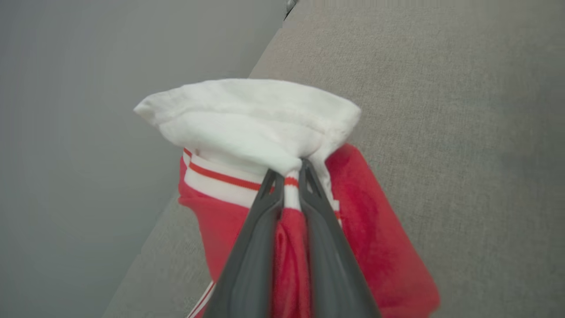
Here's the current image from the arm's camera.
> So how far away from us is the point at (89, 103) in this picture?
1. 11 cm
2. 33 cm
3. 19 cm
2
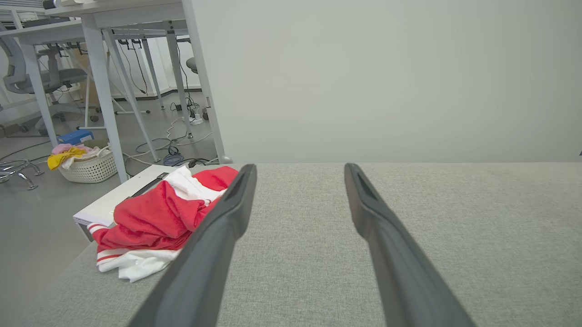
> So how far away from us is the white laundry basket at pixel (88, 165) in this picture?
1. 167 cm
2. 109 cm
2
